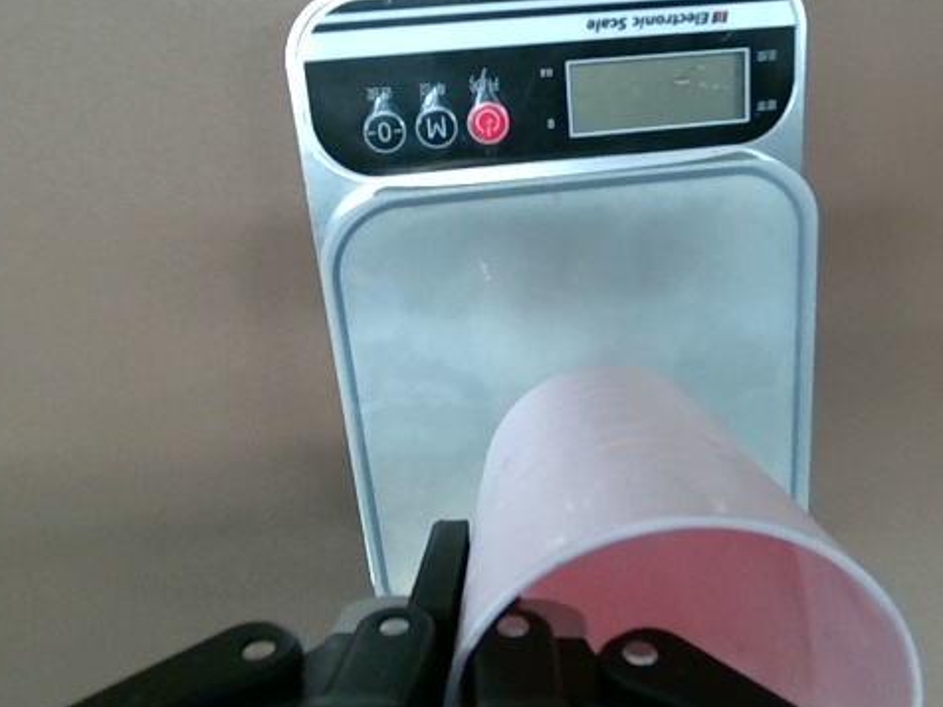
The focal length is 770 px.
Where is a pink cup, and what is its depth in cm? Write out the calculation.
Pixel: (623, 509)
Endpoints: (474, 541), (856, 564)
Apparent size = sqrt((856 - 474)^2 + (564 - 541)^2) = 383 px
True size: about 6.4 cm
Depth = focal length * true size / apparent size = 770 * 6.4 / 383 = 12.9 cm
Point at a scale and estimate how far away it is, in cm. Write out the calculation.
Pixel: (557, 187)
Endpoints: (325, 298), (814, 221)
Apparent size = sqrt((814 - 325)^2 + (298 - 221)^2) = 495 px
True size: about 14.3 cm
Depth = focal length * true size / apparent size = 770 * 14.3 / 495 = 22.2 cm
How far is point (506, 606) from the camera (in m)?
0.12
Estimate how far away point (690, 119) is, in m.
0.23
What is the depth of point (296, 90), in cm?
21.1
